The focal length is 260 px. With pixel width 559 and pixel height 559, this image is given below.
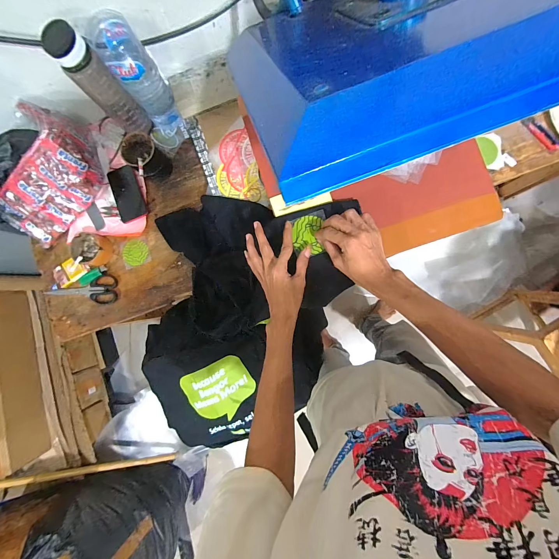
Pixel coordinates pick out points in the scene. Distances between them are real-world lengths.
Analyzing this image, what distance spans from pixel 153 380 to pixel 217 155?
626mm

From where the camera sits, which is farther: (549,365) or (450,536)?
(549,365)

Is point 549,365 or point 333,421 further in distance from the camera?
point 549,365

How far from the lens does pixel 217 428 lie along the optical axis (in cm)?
73.4

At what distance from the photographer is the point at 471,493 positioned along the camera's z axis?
0.229 m

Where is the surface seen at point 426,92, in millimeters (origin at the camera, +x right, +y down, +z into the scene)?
(124, -158, 222)

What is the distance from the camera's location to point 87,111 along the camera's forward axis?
68.6cm

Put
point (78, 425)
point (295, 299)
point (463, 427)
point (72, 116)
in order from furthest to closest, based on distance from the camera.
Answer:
point (78, 425), point (72, 116), point (295, 299), point (463, 427)

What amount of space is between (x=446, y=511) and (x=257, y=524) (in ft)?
0.618

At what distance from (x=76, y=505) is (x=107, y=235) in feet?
2.747

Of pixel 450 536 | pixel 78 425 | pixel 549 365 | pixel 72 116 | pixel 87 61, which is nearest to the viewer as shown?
pixel 450 536

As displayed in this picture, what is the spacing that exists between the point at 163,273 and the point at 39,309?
723 mm

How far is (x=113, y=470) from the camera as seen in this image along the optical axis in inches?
39.46

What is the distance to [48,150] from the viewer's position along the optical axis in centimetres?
59.0

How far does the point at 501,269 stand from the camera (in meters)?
1.210

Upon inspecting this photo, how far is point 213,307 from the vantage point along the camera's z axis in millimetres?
646

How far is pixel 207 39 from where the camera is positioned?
0.607 metres

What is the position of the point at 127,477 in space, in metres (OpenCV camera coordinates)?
(-0.584, 0.761, 1.011)

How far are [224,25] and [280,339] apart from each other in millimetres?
700

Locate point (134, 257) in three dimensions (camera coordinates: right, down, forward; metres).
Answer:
(-0.379, -0.059, 0.688)

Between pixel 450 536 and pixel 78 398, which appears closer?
pixel 450 536

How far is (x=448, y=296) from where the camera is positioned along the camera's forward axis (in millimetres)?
1270

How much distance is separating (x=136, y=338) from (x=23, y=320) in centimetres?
44.5
